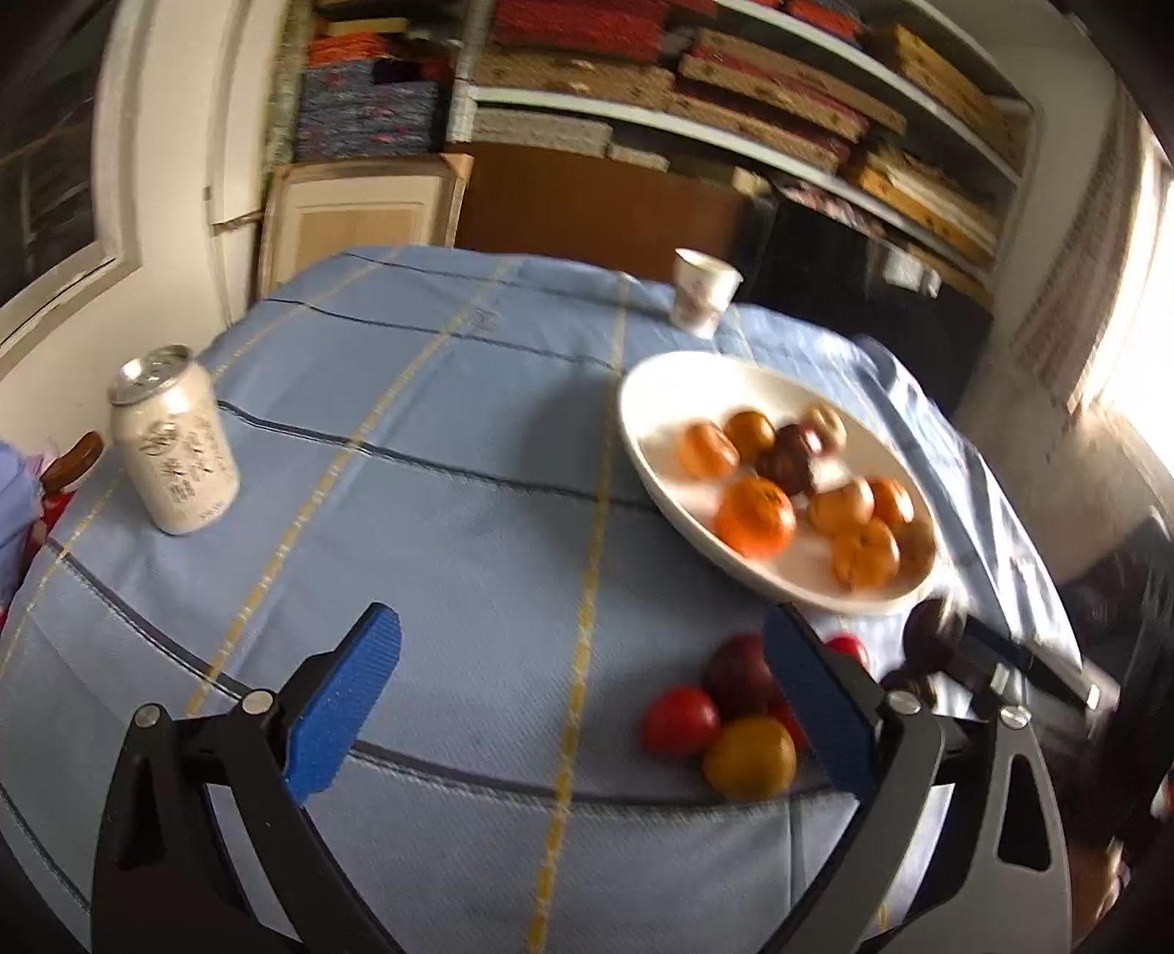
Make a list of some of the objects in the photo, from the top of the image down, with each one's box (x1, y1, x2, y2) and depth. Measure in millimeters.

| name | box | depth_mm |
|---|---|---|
| folded fabric stack | [668, 80, 850, 173] | 902 |
| folded fabric stack | [473, 108, 612, 157] | 981 |
| white paper cup | [670, 248, 743, 339] | 445 |
| white oval plate | [619, 352, 933, 615] | 326 |
| red tomato | [825, 632, 870, 671] | 188 |
| red tomato | [641, 686, 721, 758] | 151 |
| red tomato | [768, 697, 809, 750] | 161 |
| yellow fruit | [703, 716, 797, 801] | 138 |

